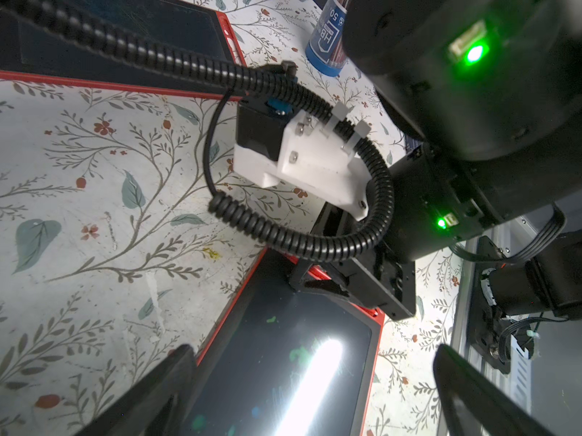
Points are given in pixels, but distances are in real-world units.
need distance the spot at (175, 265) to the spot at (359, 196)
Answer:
~14.7 cm
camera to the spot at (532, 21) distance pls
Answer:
~4.9 cm
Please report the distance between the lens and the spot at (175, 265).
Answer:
~19.6 cm
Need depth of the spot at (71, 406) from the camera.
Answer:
~14.7 cm
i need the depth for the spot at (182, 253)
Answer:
~20.1 cm
